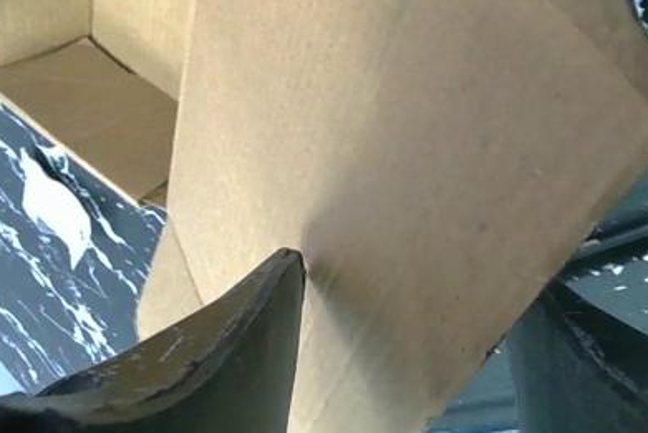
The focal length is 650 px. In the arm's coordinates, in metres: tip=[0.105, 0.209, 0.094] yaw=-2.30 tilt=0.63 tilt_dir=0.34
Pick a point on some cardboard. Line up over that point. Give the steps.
Cardboard: pixel (411, 93)
Spot straight below the gripper: (404, 272)
Gap right in the picture ≈ 0.001 m
Gap up in the picture ≈ 0.044 m
Picture right, in the arm's axes = (cos(yaw), sin(yaw)) = (cos(-2.30), sin(-2.30)) = (-0.666, -0.746)
Picture up, in the arm's axes = (-sin(yaw), cos(yaw)) = (0.746, -0.666)
Move = gap right * picture right + gap up * picture up = 0.001 * (-0.666, -0.746) + 0.044 * (0.746, -0.666) = (0.032, -0.030) m
Target = tip + move = (0.105, 0.209) + (0.032, -0.030) = (0.137, 0.179) m
Distance to move = sqrt(0.032^2 + (-0.030)^2) = 0.044 m
Lined up before moving (within 0.02 m)? 0.044 >= 0.02, so no
